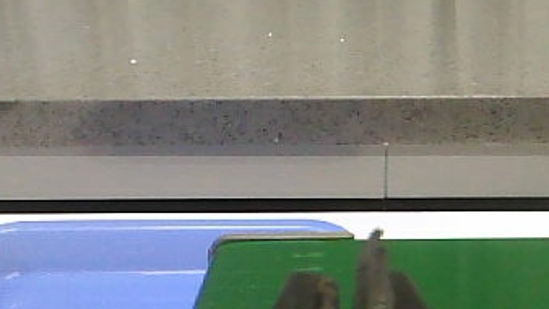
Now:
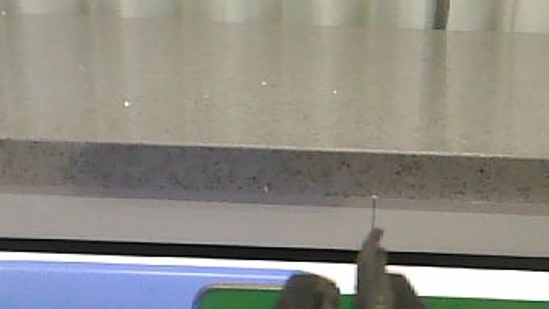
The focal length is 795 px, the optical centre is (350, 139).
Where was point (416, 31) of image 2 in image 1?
out of view
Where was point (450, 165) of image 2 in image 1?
[462, 107]
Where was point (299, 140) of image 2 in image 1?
[308, 90]
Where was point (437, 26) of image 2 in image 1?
out of view
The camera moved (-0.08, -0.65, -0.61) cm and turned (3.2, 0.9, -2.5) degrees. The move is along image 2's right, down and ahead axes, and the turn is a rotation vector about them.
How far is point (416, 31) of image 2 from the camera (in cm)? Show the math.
Same point in image 1: out of view, so can't triangulate
Estimated depth ≈ 115.0 cm
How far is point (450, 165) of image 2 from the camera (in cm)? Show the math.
Same point in image 1: (462, 107)
Lens distortion: small
Without the rotation = (462, 107) rotated by (-3.2, -0.9, 2.5) degrees = (450, 156)
Shift in y = 156 − 165 = -9 px, too small to triangulate
Estimated depth ≈ 60.7 cm
